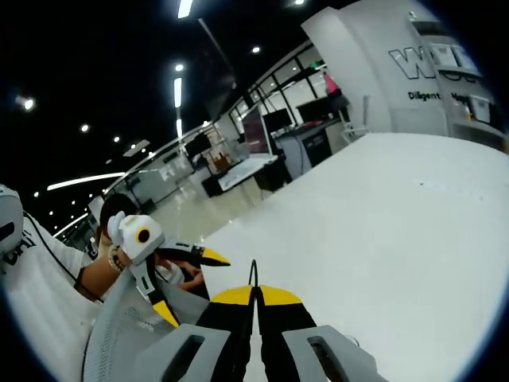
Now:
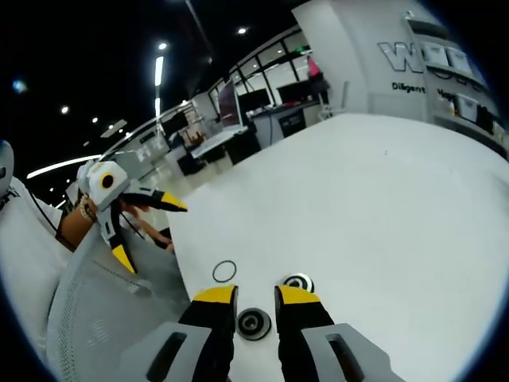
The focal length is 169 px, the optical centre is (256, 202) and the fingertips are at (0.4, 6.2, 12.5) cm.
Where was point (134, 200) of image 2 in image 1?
[170, 255]
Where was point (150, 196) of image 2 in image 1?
[189, 252]
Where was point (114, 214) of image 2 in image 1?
[150, 268]
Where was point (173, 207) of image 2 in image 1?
[215, 262]
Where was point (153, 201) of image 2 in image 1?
[192, 257]
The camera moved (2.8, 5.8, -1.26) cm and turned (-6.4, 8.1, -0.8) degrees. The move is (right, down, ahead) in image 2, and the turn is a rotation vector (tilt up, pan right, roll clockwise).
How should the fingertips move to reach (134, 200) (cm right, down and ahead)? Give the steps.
In image 1: (170, 255)
Lens distortion: too large to triangulate
Depth by eye ≈ 23.4 cm
Right of the camera ≈ -20.9 cm
Down from the camera ≈ -0.4 cm
From the fingertips = (right, down, depth) - fingertips = (-20.9, -0.4, 23.4) - (0.4, 6.2, 12.5) = (-21.3, -6.6, 10.9) cm
Between the fingers? no
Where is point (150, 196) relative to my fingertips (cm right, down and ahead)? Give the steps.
In image 1: (189, 252)
Lens distortion: too large to triangulate
Depth by eye ≈ 23.5 cm
Right of the camera ≈ -17.2 cm
Down from the camera ≈ -0.9 cm
From the fingertips = (right, down, depth) - fingertips = (-17.2, -0.9, 23.5) - (0.4, 6.2, 12.5) = (-17.6, -7.1, 11.0) cm
Between the fingers? no
